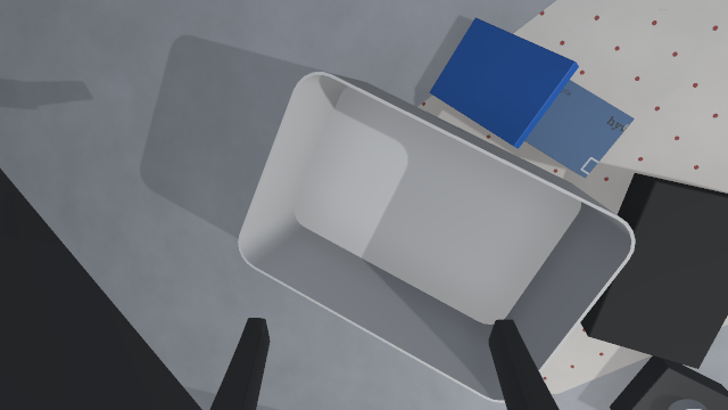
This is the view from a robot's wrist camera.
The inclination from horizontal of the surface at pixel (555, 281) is 90°.
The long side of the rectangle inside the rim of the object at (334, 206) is 0.212 metres.
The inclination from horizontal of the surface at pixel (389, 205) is 0°.
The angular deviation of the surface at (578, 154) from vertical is 90°.
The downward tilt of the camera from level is 70°.
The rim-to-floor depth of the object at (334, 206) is 0.094 metres.
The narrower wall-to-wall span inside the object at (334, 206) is 0.139 metres.
